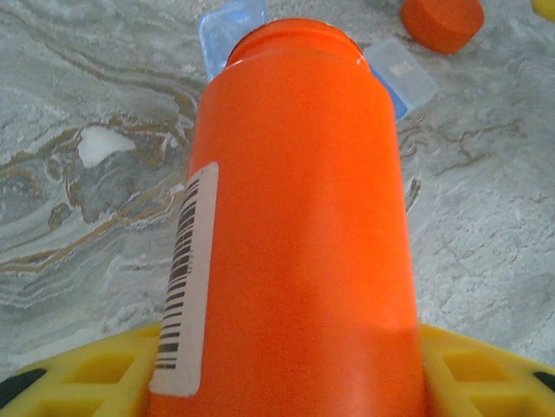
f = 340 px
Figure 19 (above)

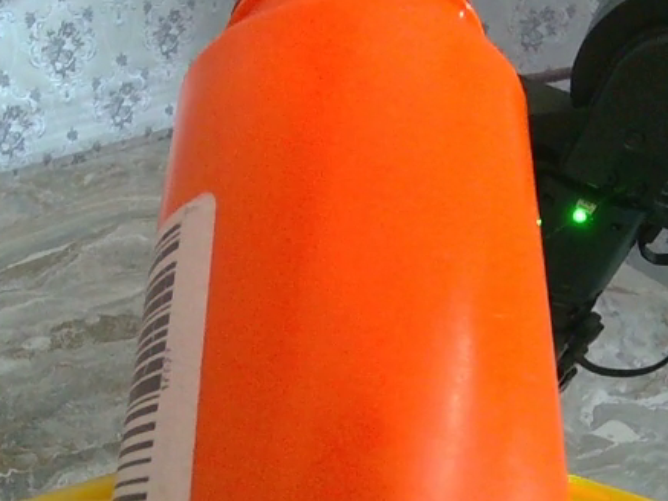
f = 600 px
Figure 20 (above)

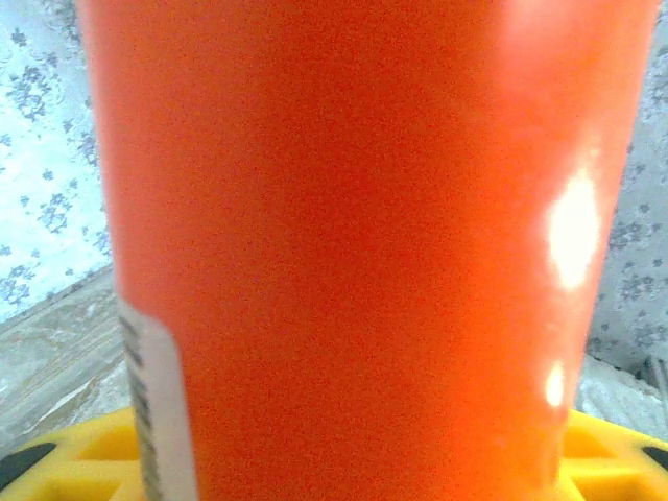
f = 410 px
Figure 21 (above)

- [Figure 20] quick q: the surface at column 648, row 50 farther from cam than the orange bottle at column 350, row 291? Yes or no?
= yes
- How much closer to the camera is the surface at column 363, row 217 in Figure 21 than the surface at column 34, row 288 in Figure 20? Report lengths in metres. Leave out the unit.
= 0.386
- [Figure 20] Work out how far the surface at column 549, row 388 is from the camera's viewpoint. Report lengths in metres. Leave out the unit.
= 0.065
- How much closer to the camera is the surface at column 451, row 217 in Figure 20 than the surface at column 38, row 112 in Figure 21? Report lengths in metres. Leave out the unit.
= 0.323
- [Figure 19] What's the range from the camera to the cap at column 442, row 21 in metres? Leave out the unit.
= 0.206
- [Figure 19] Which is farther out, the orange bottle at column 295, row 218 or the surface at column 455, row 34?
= surface at column 455, row 34
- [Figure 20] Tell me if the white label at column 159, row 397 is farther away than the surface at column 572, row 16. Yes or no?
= no
